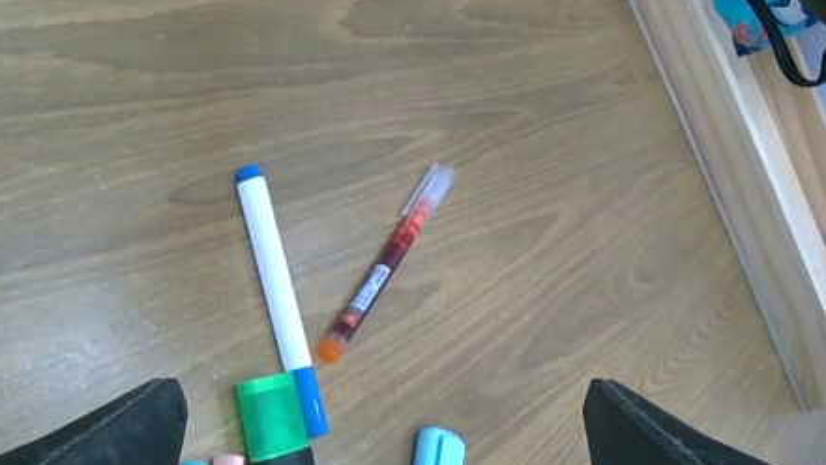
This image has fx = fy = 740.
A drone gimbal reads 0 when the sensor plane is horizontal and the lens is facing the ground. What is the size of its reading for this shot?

Approx. 46 deg

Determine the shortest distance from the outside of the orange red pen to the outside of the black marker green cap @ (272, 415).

Approx. 0.03 m

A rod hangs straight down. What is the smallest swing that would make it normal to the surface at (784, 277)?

Approx. 90 deg

